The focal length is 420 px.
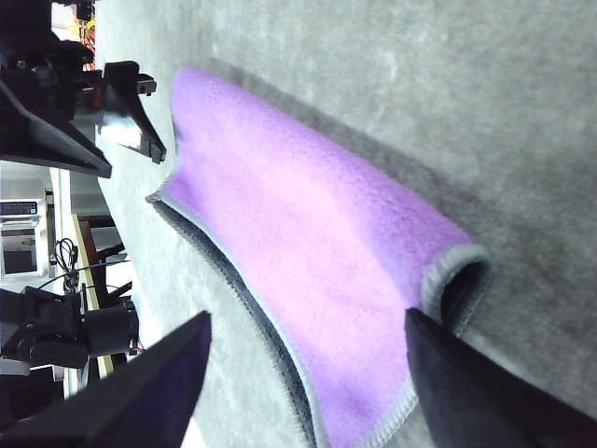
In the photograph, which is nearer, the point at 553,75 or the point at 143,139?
the point at 553,75

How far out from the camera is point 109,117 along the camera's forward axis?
0.966ft

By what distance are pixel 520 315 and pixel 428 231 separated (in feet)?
0.108

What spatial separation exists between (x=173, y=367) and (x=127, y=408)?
0.062ft

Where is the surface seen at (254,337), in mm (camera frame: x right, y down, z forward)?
(-32, 70, 256)

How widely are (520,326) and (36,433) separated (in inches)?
4.34

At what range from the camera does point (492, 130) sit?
11.7 cm

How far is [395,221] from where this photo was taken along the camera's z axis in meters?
0.132

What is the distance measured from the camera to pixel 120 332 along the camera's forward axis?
55.7 cm

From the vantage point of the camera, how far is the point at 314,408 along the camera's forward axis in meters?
0.172

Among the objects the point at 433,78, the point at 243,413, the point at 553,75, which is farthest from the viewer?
the point at 243,413

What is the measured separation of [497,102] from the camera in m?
0.115

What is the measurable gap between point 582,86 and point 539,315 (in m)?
0.057

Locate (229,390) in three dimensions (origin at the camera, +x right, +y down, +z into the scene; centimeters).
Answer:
(-5.3, 11.6, 29.4)

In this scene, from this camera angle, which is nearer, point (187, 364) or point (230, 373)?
point (187, 364)

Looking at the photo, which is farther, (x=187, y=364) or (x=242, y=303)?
(x=242, y=303)

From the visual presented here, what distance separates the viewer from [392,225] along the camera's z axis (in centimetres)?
13.2

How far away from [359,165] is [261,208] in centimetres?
8.2

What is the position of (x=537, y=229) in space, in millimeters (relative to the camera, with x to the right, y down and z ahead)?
(59, 2, 108)

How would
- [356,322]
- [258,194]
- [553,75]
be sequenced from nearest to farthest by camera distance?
[553,75], [356,322], [258,194]

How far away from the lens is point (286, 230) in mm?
203

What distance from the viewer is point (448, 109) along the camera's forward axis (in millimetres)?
129

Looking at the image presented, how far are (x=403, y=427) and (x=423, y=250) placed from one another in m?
0.073
